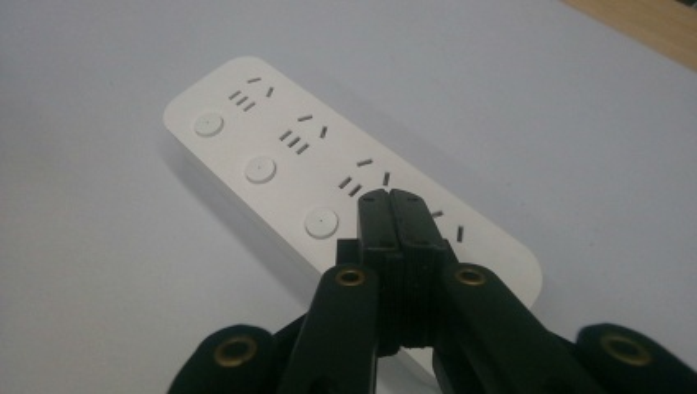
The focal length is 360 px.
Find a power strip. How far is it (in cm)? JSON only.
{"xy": [296, 161], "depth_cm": 17.3}
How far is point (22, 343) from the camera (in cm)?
16.8
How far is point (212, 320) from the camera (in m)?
0.170
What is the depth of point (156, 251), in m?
0.187
